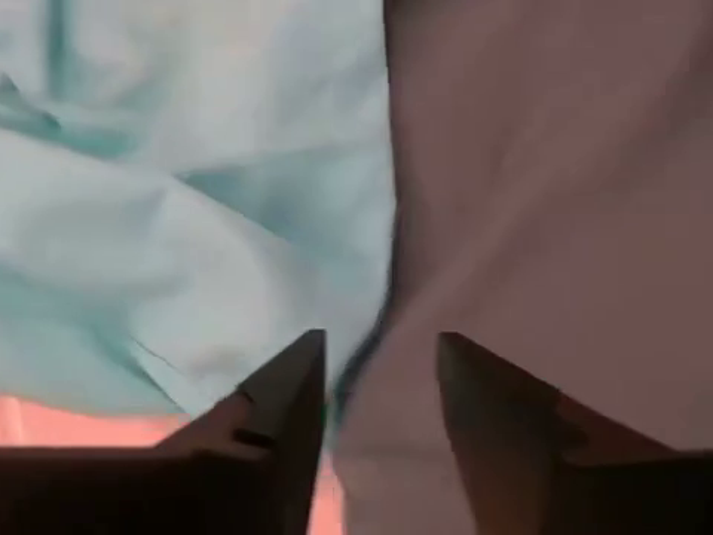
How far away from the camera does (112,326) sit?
24.5 centimetres

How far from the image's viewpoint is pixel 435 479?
0.209 metres

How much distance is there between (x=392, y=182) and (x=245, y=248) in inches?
3.13

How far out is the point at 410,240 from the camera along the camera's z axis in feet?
0.765

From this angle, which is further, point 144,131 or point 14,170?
point 144,131

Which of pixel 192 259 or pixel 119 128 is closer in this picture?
pixel 192 259

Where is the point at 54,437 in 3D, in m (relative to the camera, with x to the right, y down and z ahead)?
(-0.199, 0.112, 0.305)

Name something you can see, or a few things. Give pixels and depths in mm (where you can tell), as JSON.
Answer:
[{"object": "turquoise cloth", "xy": [125, 223], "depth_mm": 226}, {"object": "grey-green cloth", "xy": [600, 193]}]

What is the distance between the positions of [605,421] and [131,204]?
216 mm

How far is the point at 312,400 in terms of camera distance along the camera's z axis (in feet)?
0.269

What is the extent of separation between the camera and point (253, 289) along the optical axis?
0.215 metres

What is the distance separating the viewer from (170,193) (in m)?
0.219

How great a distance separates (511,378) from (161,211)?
188 millimetres

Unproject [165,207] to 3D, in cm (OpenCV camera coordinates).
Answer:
(-8.9, -2.8, 22.1)

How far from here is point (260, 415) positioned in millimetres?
65

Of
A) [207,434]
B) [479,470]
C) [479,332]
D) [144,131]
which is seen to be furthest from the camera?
[144,131]

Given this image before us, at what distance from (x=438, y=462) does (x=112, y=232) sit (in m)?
0.184

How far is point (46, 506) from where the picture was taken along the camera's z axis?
0.110ft
